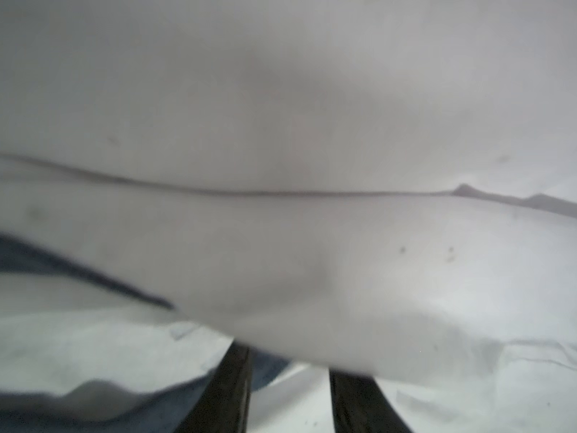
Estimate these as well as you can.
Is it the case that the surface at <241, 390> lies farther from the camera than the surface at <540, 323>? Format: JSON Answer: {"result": false}
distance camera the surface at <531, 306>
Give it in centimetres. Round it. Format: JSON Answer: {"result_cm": 14}
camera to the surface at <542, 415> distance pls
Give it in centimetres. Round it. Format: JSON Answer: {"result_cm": 20}
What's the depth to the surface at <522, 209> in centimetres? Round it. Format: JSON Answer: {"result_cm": 12}
